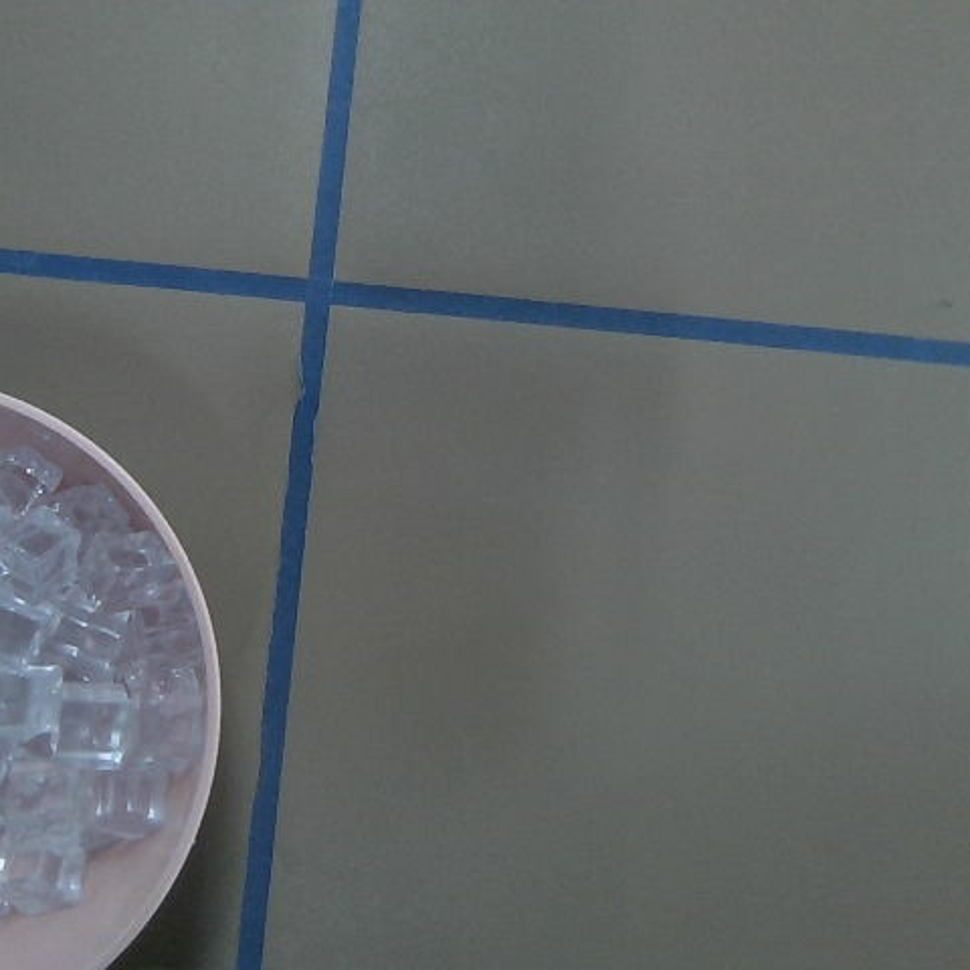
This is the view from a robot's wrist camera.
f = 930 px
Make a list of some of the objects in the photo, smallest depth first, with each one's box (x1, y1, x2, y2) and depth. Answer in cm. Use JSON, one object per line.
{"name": "clear plastic cube", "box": [57, 683, 135, 768], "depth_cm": 31.7}
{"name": "clear plastic cube", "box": [38, 600, 129, 681], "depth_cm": 32.0}
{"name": "clear plastic cube", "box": [83, 768, 170, 843], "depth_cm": 32.2}
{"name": "clear plastic cube", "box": [79, 531, 180, 612], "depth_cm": 32.4}
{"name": "clear plastic cube", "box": [46, 483, 129, 544], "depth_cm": 32.8}

